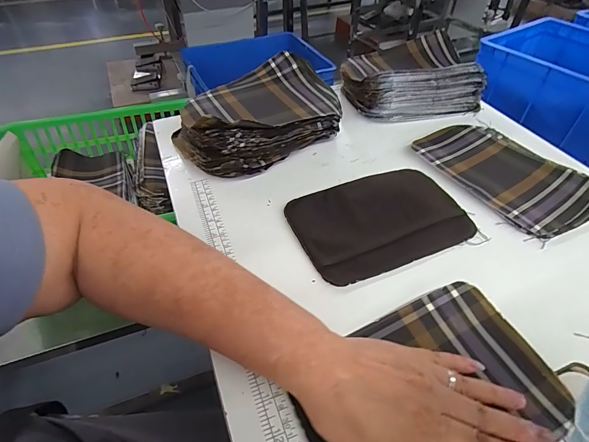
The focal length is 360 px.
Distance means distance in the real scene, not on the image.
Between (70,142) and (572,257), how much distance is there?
0.91 m

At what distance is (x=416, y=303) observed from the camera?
334 mm

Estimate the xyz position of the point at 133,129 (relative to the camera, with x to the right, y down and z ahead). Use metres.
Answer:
(-0.378, -0.214, 0.814)

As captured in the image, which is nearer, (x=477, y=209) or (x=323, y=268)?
(x=323, y=268)

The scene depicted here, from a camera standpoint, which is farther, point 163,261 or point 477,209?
point 477,209

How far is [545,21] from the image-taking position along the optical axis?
111.5cm

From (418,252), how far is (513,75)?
0.87 m

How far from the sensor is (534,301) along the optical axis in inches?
14.62

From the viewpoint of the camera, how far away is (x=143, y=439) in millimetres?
391

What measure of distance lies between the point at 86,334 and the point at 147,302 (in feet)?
1.36

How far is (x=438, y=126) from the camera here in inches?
21.59

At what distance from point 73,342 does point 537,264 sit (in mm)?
666

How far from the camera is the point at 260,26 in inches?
90.88

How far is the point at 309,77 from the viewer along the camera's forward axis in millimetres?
530

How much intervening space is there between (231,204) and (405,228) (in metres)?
0.20

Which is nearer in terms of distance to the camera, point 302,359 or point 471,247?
point 302,359

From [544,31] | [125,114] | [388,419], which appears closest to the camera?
[388,419]

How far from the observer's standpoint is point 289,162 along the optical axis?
0.50 metres

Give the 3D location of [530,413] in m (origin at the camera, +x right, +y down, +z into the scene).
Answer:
(0.176, 0.144, 0.282)

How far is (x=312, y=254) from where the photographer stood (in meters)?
0.38

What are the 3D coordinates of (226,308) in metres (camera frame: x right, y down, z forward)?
(-0.049, 0.062, 0.260)

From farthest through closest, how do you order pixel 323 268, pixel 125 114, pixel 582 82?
pixel 582 82 > pixel 125 114 > pixel 323 268

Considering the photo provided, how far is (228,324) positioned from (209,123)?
24.6 centimetres
